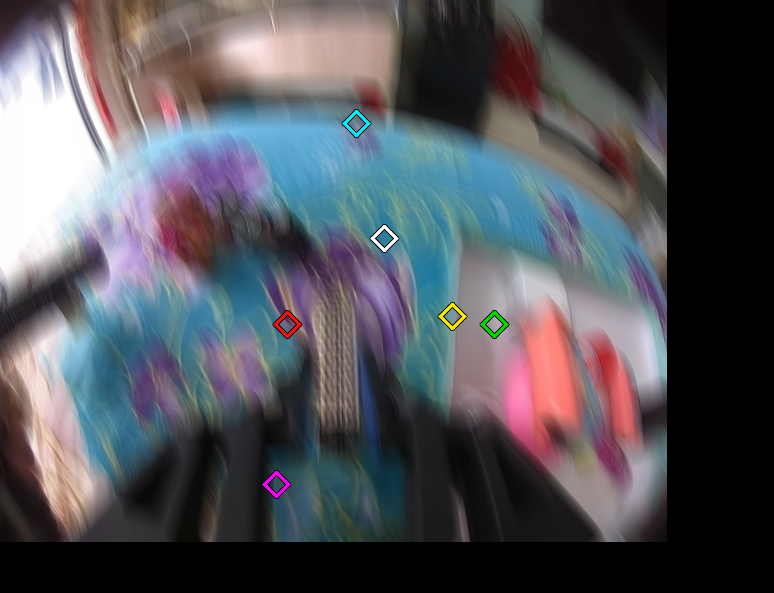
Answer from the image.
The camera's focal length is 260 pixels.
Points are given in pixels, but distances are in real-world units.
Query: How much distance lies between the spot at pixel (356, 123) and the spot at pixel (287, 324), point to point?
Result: Around 24.8 centimeters.
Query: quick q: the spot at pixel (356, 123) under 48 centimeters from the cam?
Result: Yes.
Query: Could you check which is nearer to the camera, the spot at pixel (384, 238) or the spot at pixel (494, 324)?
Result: The spot at pixel (494, 324).
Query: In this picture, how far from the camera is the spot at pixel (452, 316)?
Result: Around 11.0 centimeters.
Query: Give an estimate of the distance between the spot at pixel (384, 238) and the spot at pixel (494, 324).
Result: Around 9.4 centimeters.
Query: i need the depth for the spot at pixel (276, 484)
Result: Around 9.4 centimeters.
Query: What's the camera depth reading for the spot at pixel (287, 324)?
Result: Around 14.2 centimeters.
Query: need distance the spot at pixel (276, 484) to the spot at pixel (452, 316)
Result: Around 11.8 centimeters.
